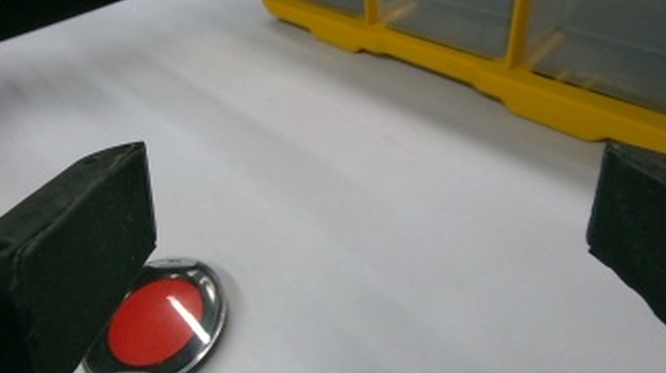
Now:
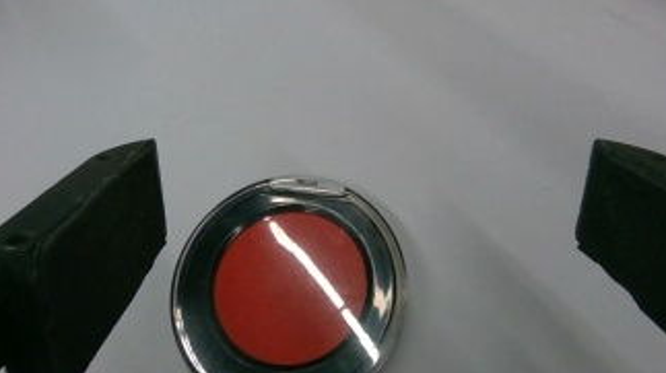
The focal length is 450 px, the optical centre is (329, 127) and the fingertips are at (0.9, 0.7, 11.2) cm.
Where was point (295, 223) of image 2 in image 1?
[163, 286]
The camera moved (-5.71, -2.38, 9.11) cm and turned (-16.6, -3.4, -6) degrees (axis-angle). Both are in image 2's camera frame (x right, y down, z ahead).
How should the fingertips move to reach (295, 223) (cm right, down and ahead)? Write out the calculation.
Match in image 1: (163, 286)
Lens distortion: small
With the camera's turn undone = (163, 286) rotated by (16.6, 3.4, 6) degrees = (192, 133)
Disparity in x = 192 - 295 = -103 px
Pixels from centre = 192 - 329 = -137 px
Depth = (focal length * move right - pixels from centre * move ahead) / disparity = (450 * (-5.71) - (-137) * 9.11) / (-103) = (-2569.5 - (-1248.07)) / (-103) = -1321.43 / (-103) = 12.8 cm
Right of the camera = (x - centre x) * depth / focal length = (295 - 329) * 12.8 / 450 = -1.0 cm
Down from the camera = (y - centre y) * depth / focal length = (223 - 127) * 12.8 / 450 = 2.7 cm
From the fingertips = (right, down, depth) - fingertips = (-1.0, 2.7, 12.8) - (0.9, 0.7, 11.2) = (-1.9, 2.0, 1.6) cm
Would the fingertips close on that exact spot? no
